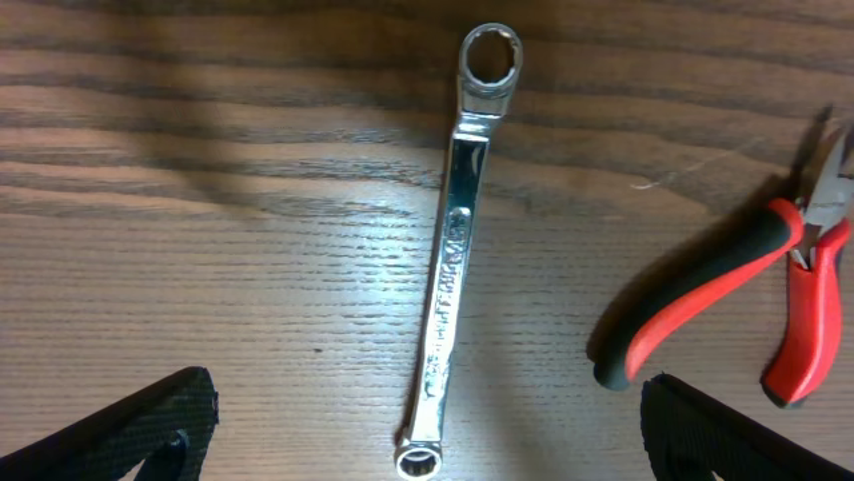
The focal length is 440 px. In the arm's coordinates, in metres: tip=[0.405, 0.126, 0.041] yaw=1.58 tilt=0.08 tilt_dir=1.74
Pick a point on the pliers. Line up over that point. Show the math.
Pliers: at (802, 227)
Where the gripper would land: (415, 277)
Offset right in the image ≈ 0.116 m
Offset up in the image ≈ 0.021 m
Image right, in the arm's axes = (cos(yaw), sin(yaw)) = (cos(1.58), sin(1.58)) = (-0.009, 1.000)
Image up, in the arm's axes = (-sin(yaw), cos(yaw)) = (-1.000, -0.009)
Move = offset right × image right + offset up × image up = 0.116 × (-0.009, 1.000) + 0.021 × (-1.000, -0.009) = (-0.022, 0.116) m
New position = tip + move = (0.405, 0.126) + (-0.022, 0.116) = (0.383, 0.242) m
Distance to move = √((-0.022)² + 0.116²) = 0.118 m
Lined up to begin with (within 0.02 m)? 0.118 ≥ 0.02, so no
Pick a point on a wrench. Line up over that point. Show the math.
Wrench: at (482, 95)
Where the gripper would land: (415, 277)
Offset right in the image ≈ 0.016 m
Offset up in the image ≈ 0.059 m
Image right, in the arm's axes = (cos(yaw), sin(yaw)) = (cos(1.58), sin(1.58)) = (-0.009, 1.000)
Image up, in the arm's axes = (-sin(yaw), cos(yaw)) = (-1.000, -0.009)
Move = offset right × image right + offset up × image up = 0.016 × (-0.009, 1.000) + 0.059 × (-1.000, -0.009) = (-0.059, 0.015) m
New position = tip + move = (0.405, 0.126) + (-0.059, 0.015) = (0.346, 0.141) m
Distance to move = √((-0.059)² + 0.015²) = 0.061 m
Lined up to begin with (within 0.02 m)? 0.061 ≥ 0.02, so no
